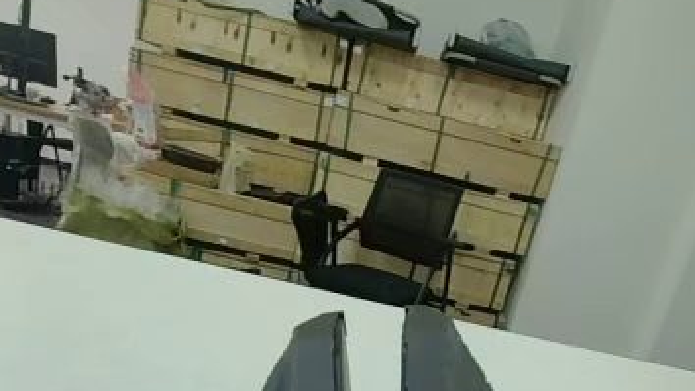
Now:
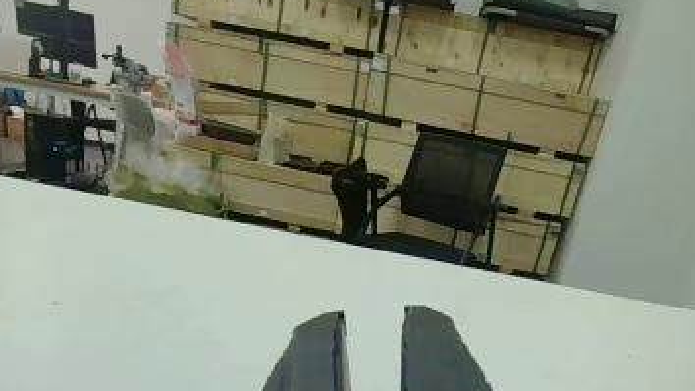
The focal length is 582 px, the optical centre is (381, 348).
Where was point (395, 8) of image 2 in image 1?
[359, 48]
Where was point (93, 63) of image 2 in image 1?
[52, 83]
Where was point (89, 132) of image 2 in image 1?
[45, 151]
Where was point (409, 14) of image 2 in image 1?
[372, 54]
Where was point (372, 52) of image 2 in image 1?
[335, 88]
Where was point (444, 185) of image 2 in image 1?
[403, 220]
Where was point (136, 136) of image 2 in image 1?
[93, 159]
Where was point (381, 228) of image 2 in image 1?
[341, 260]
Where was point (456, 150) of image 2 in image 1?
[415, 187]
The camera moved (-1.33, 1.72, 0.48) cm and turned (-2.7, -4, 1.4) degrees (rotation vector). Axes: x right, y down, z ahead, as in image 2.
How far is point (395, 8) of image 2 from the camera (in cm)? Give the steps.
Match in image 1: (359, 48)
Lens distortion: small
Without the rotation = (359, 48) rotated by (2.7, 4, -1.4) degrees = (392, 13)
Disparity in y = 13 - 8 = 5 px, too small to triangulate
Depth ≈ 271.0 cm
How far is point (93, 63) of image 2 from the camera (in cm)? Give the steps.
Match in image 1: (52, 83)
Lens distortion: small
Without the rotation = (52, 83) rotated by (2.7, 4, -1.4) degrees = (91, 67)
Disparity in y = 67 - 63 = 4 px, too small to triangulate
Depth ≈ 327.6 cm
